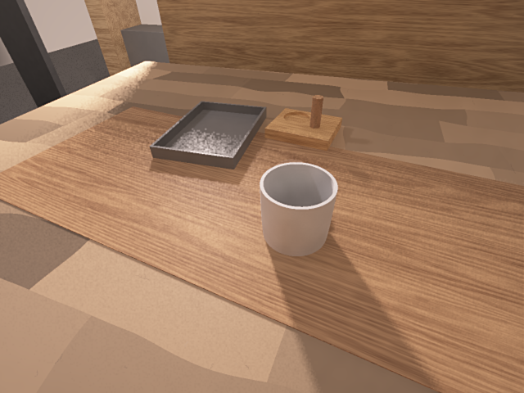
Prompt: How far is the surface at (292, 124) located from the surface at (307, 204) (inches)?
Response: 6.4 inches

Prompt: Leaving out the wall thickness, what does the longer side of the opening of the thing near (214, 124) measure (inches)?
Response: 5.6 inches

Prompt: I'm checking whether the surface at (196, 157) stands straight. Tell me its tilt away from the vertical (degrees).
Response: 1°

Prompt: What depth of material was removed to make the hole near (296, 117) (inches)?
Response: 0.2 inches

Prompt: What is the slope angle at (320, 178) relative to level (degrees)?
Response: 90°

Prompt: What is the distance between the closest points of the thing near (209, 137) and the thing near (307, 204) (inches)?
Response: 3.5 inches

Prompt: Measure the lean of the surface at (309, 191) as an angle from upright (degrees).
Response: 1°

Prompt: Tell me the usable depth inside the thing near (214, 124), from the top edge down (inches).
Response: 0.5 inches

